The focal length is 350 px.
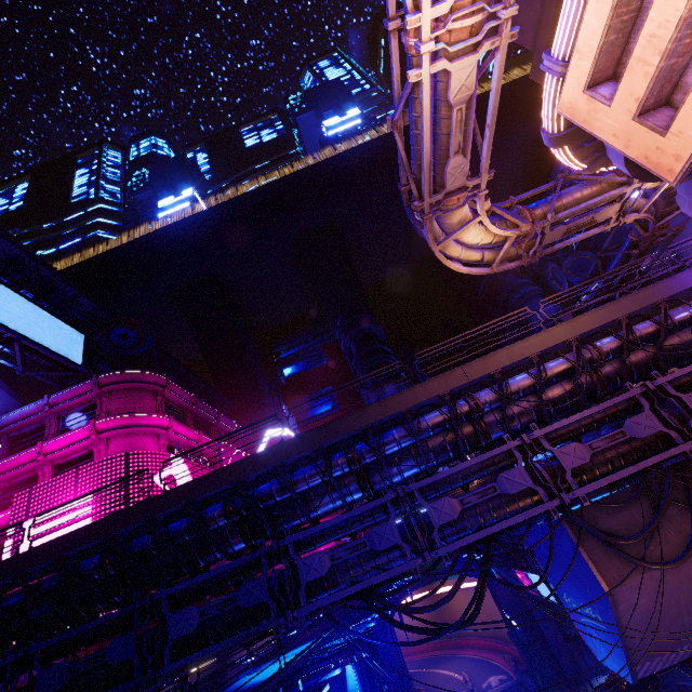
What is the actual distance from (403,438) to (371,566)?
4.58 m

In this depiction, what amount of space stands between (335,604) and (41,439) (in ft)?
109

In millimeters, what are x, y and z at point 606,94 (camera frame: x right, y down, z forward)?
(5326, -5148, 7086)

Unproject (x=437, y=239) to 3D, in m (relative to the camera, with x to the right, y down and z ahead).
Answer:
(3.77, -4.39, 14.27)

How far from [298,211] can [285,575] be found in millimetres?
59951

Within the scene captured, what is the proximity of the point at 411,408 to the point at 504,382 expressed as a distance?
3.90m

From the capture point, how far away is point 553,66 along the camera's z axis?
879 cm

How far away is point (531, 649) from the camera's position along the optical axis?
116 feet

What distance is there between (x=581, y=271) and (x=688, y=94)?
1630 inches

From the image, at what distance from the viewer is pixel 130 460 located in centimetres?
2659

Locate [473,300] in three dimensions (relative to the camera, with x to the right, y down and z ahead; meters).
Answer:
(22.71, -8.21, 61.84)

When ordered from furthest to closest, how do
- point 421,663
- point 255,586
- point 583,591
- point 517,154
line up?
point 517,154
point 421,663
point 583,591
point 255,586

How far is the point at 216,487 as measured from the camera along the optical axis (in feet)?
40.5

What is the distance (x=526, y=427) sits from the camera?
539 inches

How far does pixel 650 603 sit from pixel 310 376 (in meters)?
57.2

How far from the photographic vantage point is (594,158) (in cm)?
1118

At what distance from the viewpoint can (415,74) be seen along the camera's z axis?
868 centimetres

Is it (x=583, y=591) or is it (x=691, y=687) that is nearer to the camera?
(x=583, y=591)

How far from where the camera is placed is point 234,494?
43.7 feet

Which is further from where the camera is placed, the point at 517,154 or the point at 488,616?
the point at 517,154

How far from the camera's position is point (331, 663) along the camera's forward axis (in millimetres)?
9625

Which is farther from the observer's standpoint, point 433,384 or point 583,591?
point 583,591

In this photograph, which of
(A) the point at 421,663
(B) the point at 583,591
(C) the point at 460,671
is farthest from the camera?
(A) the point at 421,663
